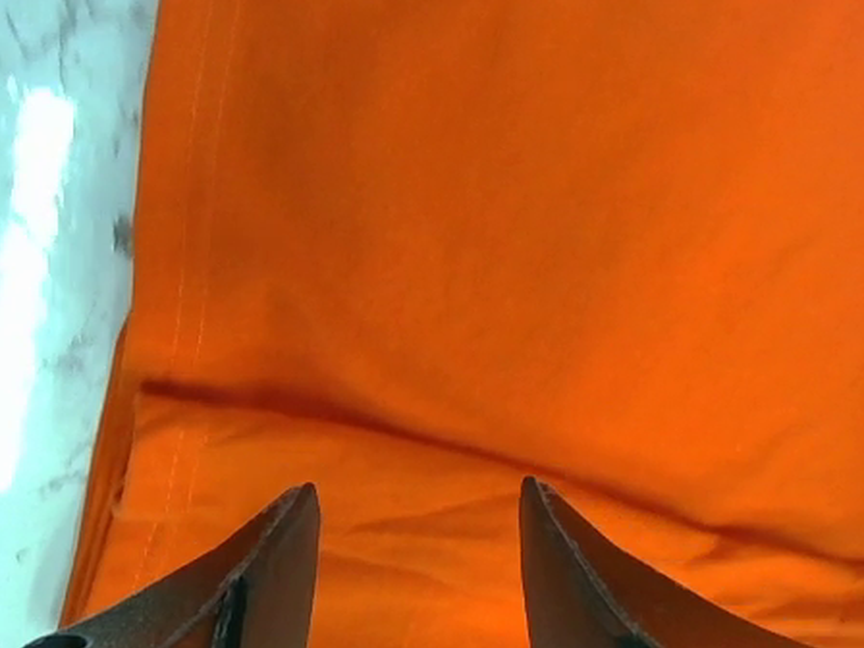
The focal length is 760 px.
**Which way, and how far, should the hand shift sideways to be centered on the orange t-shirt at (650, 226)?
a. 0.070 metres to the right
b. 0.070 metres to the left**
a

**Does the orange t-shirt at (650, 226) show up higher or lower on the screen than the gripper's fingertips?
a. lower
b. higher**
b

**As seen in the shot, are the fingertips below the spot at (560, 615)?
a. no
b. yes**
a

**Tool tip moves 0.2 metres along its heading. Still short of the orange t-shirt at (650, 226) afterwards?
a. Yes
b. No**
b

